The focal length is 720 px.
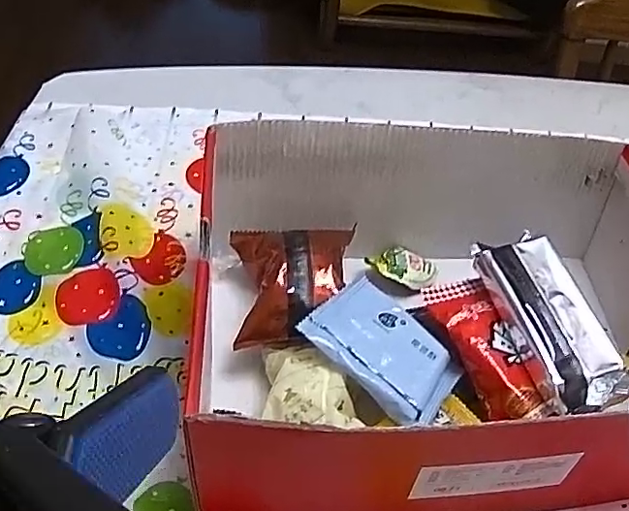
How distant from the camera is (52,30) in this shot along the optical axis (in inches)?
86.92

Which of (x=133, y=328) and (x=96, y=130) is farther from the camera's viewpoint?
(x=96, y=130)

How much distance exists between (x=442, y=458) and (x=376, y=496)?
4.4 cm

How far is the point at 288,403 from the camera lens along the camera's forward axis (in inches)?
14.68

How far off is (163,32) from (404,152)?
6.450ft

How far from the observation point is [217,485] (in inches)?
12.34

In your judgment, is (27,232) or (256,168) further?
(27,232)

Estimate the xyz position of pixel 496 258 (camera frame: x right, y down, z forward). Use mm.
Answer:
(104, 2, 408)

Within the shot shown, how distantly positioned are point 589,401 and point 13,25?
7.692 ft

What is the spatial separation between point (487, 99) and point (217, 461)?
19.63 inches

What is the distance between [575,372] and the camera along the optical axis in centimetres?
36.5

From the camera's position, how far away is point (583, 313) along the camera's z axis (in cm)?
38.6

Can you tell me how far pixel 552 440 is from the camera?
0.988ft

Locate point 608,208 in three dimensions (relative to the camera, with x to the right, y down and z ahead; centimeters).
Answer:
(20.6, -3.1, 48.2)

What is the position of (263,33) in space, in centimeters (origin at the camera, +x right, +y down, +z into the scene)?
(-17.5, -70.6, 225.3)

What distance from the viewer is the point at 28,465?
0.088 meters

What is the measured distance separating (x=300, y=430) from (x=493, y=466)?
0.097 metres

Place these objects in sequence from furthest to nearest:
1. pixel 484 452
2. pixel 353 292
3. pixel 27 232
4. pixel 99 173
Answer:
pixel 99 173 > pixel 27 232 > pixel 353 292 > pixel 484 452

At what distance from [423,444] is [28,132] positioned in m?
0.450

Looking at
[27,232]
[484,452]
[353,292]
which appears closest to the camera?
[484,452]

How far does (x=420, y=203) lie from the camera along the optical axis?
47.8 cm

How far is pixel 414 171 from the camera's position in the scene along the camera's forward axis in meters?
0.462

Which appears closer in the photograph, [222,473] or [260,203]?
[222,473]
